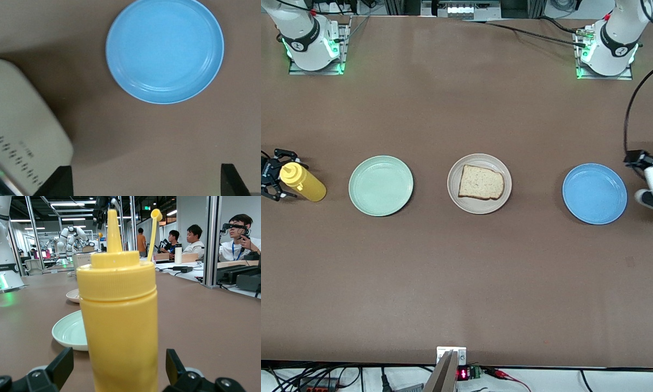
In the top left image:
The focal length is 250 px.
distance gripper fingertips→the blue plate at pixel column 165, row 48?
roughly 29.4 cm

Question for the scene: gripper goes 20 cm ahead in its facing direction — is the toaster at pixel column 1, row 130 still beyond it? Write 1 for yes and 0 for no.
0

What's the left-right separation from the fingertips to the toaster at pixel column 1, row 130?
20.8 cm to the left

